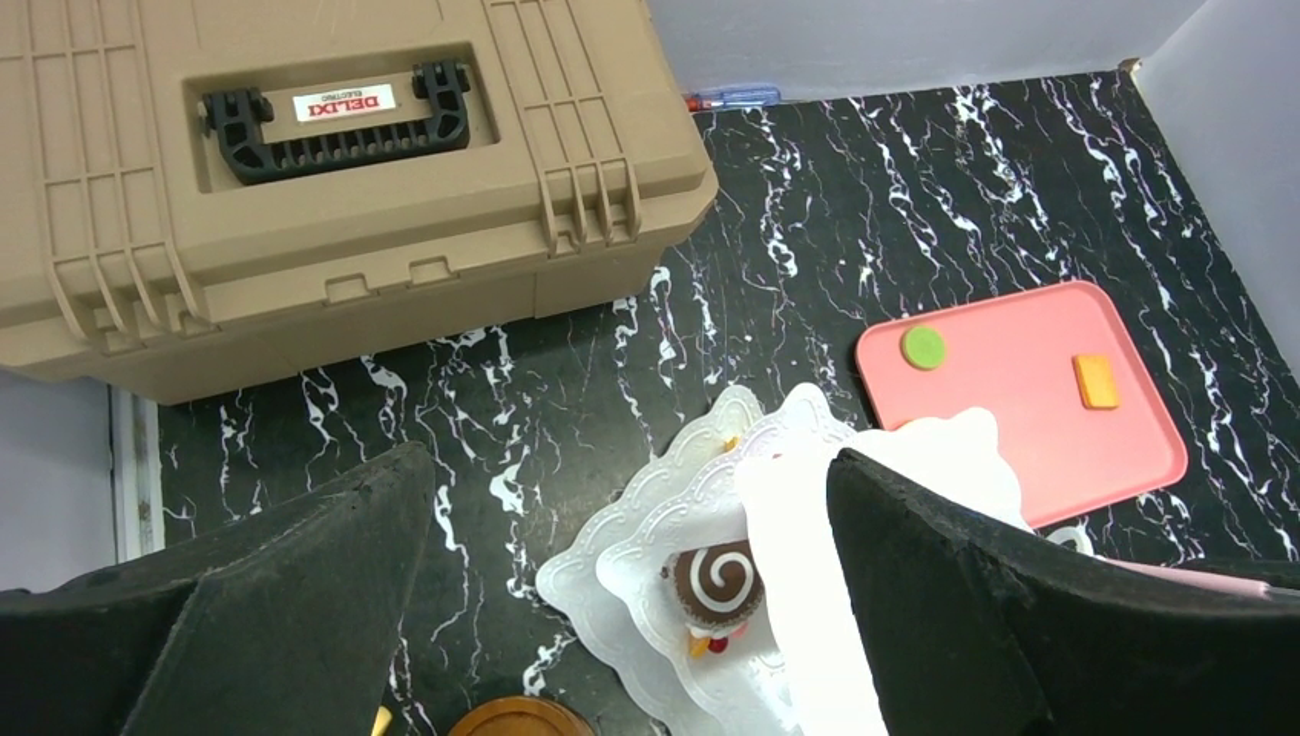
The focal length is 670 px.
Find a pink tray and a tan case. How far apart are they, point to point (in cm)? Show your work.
Pink tray: at (1090, 459), depth ≈ 63.9 cm
Tan case: at (196, 282), depth ≈ 35.9 cm
Difference across the image ≈ 69.6 cm
Depth difference = 63.9 − 35.9 = 28.0 cm
Total distance = √(difference across the image² + depth difference²) = √(69.6² + 28.0²) = 75.0 cm
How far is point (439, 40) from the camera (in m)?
0.41
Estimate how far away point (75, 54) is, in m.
0.37
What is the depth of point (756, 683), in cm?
40.6
